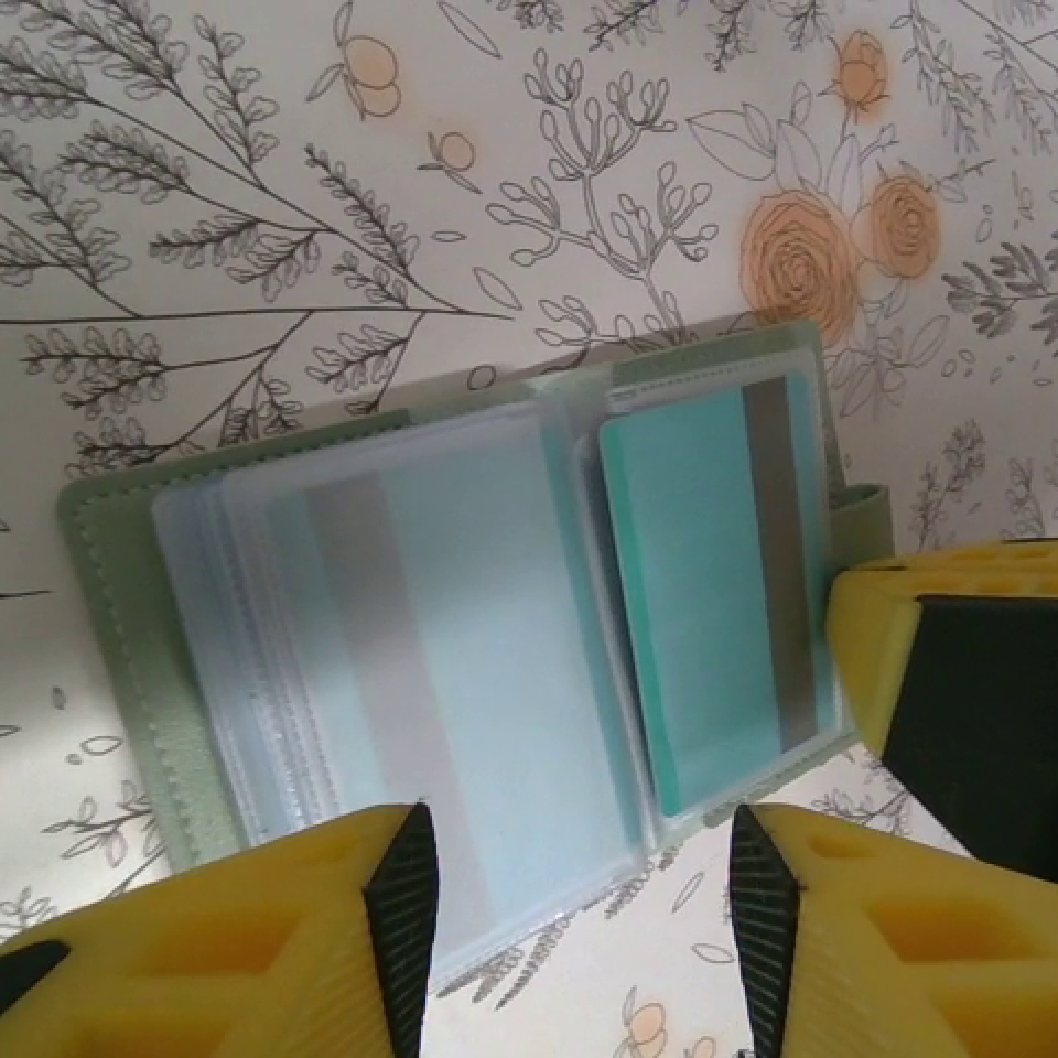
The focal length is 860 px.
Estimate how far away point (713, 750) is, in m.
0.185
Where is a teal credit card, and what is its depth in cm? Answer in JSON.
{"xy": [715, 479], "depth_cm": 17.8}
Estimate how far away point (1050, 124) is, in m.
0.254
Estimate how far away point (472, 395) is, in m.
0.162
